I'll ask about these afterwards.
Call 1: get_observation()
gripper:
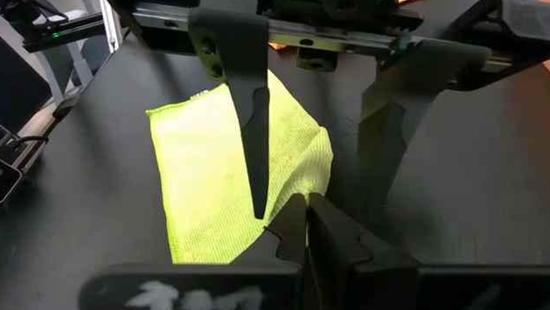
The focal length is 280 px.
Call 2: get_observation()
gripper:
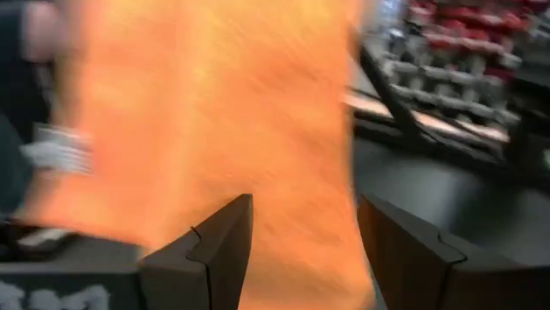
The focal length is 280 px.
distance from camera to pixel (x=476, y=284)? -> It's 2.0 inches away.
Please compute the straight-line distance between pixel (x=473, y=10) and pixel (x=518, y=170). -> 59.5 inches or so.
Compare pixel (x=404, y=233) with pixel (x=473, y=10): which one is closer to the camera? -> Pixel (x=404, y=233) is nearer the lens.
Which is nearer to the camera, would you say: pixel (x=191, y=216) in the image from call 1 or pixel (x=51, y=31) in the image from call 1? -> Pixel (x=191, y=216) in the image from call 1 is nearer the lens.
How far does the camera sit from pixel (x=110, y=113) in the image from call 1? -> Its depth is about 14.5 inches.
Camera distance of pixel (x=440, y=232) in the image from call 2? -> 2.8 inches or so.
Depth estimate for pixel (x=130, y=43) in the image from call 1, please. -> 20.2 inches from the camera.
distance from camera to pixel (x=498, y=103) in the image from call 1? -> Looks like 9.2 inches.
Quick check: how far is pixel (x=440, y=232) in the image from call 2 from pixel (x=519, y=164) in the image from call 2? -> Close to 15.6 inches.
